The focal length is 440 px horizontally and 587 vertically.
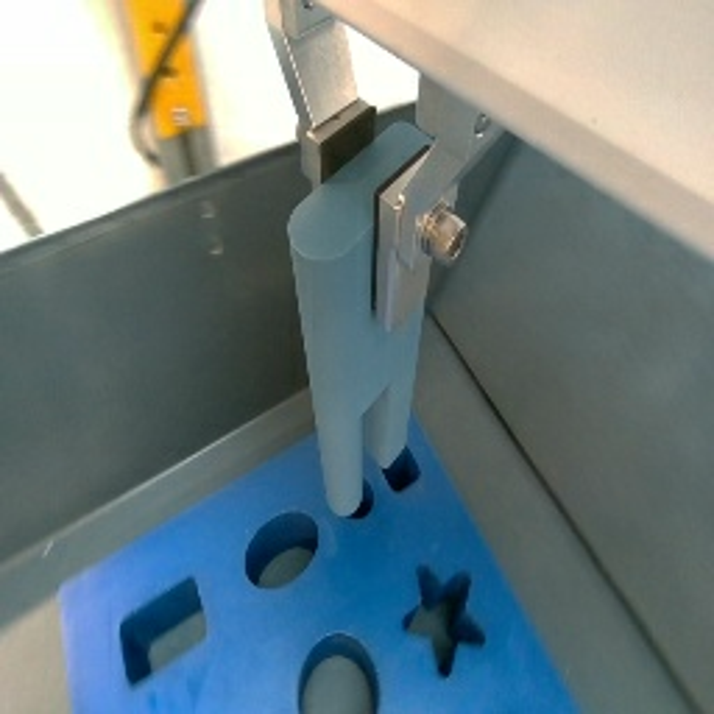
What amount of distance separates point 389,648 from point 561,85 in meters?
0.23

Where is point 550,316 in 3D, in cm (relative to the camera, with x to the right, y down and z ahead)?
(15.9, -2.4, 34.0)

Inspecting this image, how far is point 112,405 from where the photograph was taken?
0.29m

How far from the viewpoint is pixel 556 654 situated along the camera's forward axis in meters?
0.28

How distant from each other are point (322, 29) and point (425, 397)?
0.28m

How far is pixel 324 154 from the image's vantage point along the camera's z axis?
0.13 metres

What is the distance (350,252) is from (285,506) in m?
0.18

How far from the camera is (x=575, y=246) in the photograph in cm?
33.1

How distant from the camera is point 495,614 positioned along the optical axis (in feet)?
0.81

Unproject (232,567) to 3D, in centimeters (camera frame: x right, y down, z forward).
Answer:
(-6.7, 9.2, 25.2)

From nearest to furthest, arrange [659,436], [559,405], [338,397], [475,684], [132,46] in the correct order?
[338,397], [475,684], [132,46], [659,436], [559,405]

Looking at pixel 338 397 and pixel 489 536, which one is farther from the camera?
pixel 489 536

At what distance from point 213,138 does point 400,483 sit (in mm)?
234

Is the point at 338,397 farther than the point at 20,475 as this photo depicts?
No

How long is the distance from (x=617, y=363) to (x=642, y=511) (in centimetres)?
7.7

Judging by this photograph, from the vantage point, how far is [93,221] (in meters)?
0.24

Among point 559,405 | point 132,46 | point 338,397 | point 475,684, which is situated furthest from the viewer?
point 559,405

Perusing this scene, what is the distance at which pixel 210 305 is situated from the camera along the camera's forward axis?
0.977 feet

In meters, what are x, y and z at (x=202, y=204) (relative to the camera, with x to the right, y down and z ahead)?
(-0.091, -0.071, 0.269)

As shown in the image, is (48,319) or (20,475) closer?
(48,319)

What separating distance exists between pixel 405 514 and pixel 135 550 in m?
0.16

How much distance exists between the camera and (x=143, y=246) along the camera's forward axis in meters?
0.26

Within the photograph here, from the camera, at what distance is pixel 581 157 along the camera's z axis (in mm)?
65
